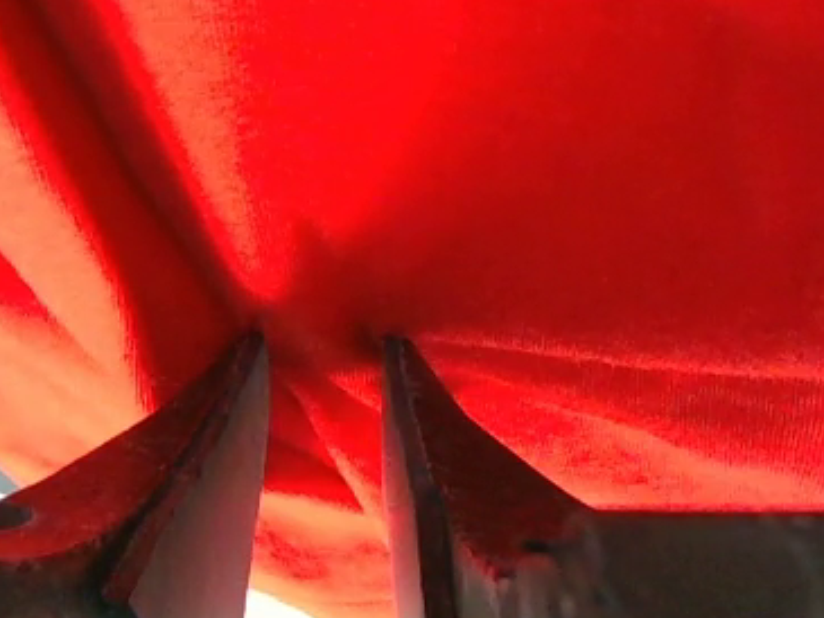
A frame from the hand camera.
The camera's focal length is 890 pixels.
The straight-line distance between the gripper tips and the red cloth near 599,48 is 0.075 m.
